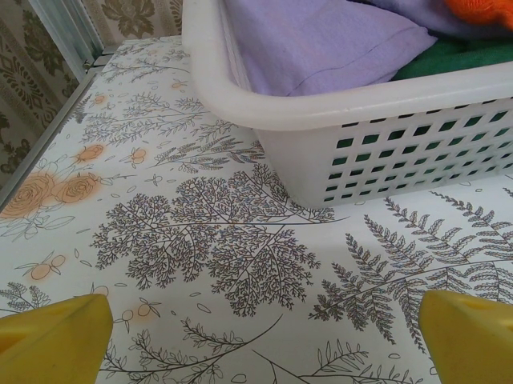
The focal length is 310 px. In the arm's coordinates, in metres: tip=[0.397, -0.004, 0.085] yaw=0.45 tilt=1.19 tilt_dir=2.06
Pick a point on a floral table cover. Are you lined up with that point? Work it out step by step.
Floral table cover: pixel (155, 207)
Where the gripper would land if it went straight down: (279, 364)
Offset right in the picture ≈ -0.080 m
Offset up in the picture ≈ 0.100 m
Picture right, in the arm's axes = (cos(yaw), sin(yaw)) = (cos(0.45), sin(0.45)) = (0.900, 0.435)
Picture up, in the arm's axes = (-sin(yaw), cos(yaw)) = (-0.435, 0.900)
Move = offset right × picture right + offset up × picture up = -0.080 × (0.900, 0.435) + 0.100 × (-0.435, 0.900) = (-0.116, 0.055) m
Goal = tip + move = (0.397, -0.004) + (-0.116, 0.055) = (0.281, 0.051) m
Distance to move = √((-0.116)² + 0.055²) = 0.128 m
Lined up (within 0.02 m)? 0.128 ≥ 0.02, so no
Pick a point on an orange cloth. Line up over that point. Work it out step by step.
Orange cloth: pixel (482, 12)
Where the gripper would land if it went straight down: (279, 364)
Offset right in the picture ≈ 0.112 m
Offset up in the picture ≈ 0.129 m
Picture right, in the arm's axes = (cos(yaw), sin(yaw)) = (cos(0.45), sin(0.45)) = (0.900, 0.435)
Picture up, in the arm's axes = (-sin(yaw), cos(yaw)) = (-0.435, 0.900)
Move = offset right × picture right + offset up × picture up = 0.112 × (0.900, 0.435) + 0.129 × (-0.435, 0.900) = (0.045, 0.165) m
Goal = tip + move = (0.397, -0.004) + (0.045, 0.165) = (0.442, 0.161) m
Distance to move = √(0.045² + 0.165²) = 0.171 m
Lined up already (within 0.02 m)? 0.171 ≥ 0.02, so no
